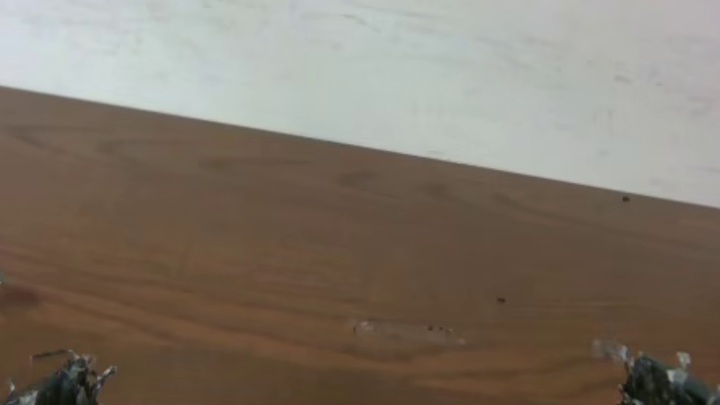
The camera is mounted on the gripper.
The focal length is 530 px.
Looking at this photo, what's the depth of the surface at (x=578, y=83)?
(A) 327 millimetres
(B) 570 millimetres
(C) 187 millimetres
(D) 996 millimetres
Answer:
B
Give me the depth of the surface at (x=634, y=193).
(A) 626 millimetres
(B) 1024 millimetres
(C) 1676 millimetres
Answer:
A
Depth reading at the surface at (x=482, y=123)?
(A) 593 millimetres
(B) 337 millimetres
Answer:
A
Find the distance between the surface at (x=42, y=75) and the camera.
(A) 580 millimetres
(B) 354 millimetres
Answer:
A
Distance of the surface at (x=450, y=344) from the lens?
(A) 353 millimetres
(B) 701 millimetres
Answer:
A
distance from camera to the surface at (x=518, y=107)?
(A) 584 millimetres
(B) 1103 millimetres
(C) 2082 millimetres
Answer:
A
